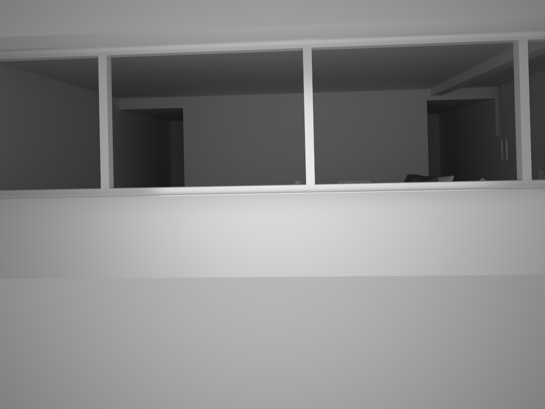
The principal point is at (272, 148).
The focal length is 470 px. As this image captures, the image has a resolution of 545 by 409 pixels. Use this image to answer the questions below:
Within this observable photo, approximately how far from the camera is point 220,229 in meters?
4.70

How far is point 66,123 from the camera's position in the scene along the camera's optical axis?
25.9 feet

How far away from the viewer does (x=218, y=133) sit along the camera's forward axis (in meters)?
10.1

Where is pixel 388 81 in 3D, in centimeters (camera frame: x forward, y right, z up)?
(860, 212, 123)

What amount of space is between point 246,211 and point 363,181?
4.23 metres

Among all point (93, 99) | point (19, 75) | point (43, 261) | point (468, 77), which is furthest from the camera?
point (93, 99)

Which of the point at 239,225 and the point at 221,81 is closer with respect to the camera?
the point at 239,225

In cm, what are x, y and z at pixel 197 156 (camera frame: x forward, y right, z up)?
(1015, -163, -17)

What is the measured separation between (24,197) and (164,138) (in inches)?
365

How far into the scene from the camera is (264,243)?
4.68 meters

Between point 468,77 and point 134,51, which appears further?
point 468,77

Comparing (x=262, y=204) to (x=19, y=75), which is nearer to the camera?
(x=262, y=204)

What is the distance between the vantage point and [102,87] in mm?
4461

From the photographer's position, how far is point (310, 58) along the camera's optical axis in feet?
14.3

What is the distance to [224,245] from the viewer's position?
4700mm

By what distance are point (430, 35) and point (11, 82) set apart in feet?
17.9

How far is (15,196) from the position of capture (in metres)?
4.50

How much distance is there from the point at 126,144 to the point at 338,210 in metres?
7.22

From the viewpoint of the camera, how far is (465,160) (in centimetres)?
1160

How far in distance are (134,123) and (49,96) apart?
379cm

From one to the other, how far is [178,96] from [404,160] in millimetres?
5020

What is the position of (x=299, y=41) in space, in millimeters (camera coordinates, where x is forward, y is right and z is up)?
(4346, 249, 991)

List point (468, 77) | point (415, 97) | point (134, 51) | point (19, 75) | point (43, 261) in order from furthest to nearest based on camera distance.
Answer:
point (415, 97) → point (468, 77) → point (19, 75) → point (43, 261) → point (134, 51)
